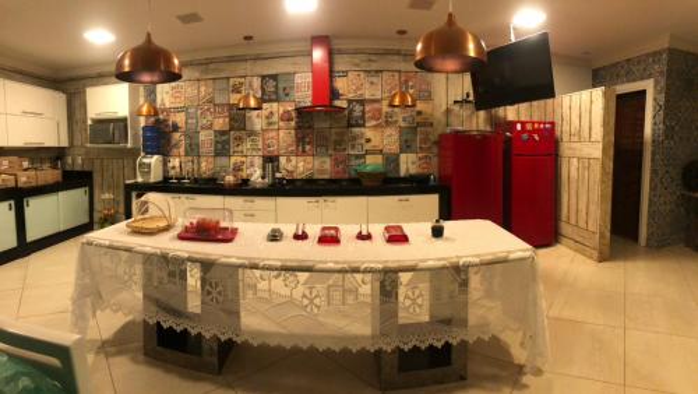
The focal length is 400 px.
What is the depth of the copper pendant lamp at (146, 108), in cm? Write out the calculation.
Edges: (136, 111), (158, 111)
Physical size ≈ 25.1 cm
Apparent size = 158 − 136 = 22 px
Depth = focal length × physical size / apparent size = 400 × 25.1 / 22 = 456.4 cm
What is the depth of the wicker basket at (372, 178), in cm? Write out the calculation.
Edges: (357, 176), (385, 176)
Physical size ≈ 31.2 cm
Apparent size = 385 − 357 = 28 px
Depth = focal length × physical size / apparent size = 400 × 31.2 / 28 = 445.7 cm
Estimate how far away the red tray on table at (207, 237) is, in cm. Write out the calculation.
Edges: (176, 235), (237, 235)
Physical size ≈ 32.9 cm
Apparent size = 237 − 176 = 61 px
Depth = focal length × physical size / apparent size = 400 × 32.9 / 61 = 215.7 cm
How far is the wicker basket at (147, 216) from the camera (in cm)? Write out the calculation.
Edges: (126, 223), (173, 223)
Physical size ≈ 28.8 cm
Apparent size = 173 − 126 = 47 px
Depth = focal length × physical size / apparent size = 400 × 28.8 / 47 = 245.1 cm
